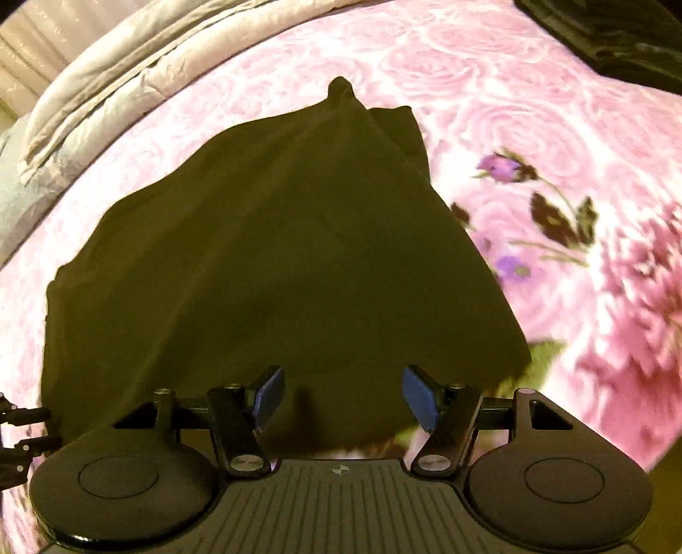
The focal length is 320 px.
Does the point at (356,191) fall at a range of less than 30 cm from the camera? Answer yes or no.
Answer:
yes
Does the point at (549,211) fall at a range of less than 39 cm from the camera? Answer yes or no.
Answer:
yes
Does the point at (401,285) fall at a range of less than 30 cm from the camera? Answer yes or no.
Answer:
yes
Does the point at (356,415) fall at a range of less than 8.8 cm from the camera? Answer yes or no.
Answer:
no
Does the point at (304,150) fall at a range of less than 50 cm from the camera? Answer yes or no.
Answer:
yes
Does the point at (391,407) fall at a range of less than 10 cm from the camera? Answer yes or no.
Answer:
no
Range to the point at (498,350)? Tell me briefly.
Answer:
It's about 17.5 cm away.
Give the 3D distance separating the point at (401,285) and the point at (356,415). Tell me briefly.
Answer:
Close to 8.4 cm.
